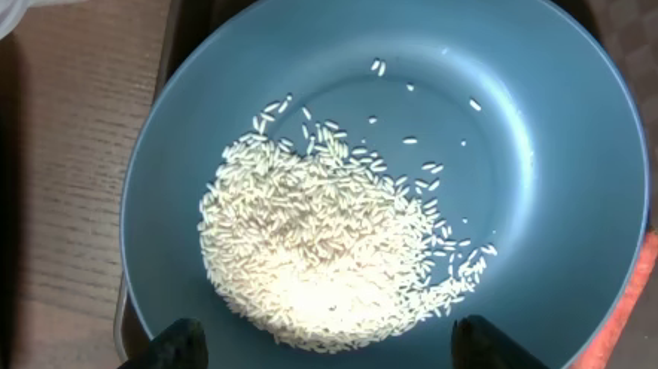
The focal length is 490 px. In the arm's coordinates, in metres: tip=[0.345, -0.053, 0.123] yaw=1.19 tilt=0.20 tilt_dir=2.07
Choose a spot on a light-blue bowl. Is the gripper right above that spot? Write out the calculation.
Light-blue bowl: at (471, 37)
Spot straight below the gripper: (292, 163)
Gap right in the picture: about 0.070 m
Gap up in the picture: about 0.054 m
Picture right, in the arm's axes = (cos(yaw), sin(yaw)) = (cos(1.19), sin(1.19)) = (0.372, 0.928)
Picture up, in the arm's axes = (-sin(yaw), cos(yaw)) = (-0.928, 0.372)
Move = gap right * picture right + gap up * picture up = 0.070 * (0.372, 0.928) + 0.054 * (-0.928, 0.372) = (-0.024, 0.085) m
New position = tip + move = (0.345, -0.053) + (-0.024, 0.085) = (0.321, 0.032) m
Length of the move = sqrt((-0.024)^2 + 0.085^2) = 0.088 m
Lined up (within 0.02 m)? 0.088 >= 0.02, so no
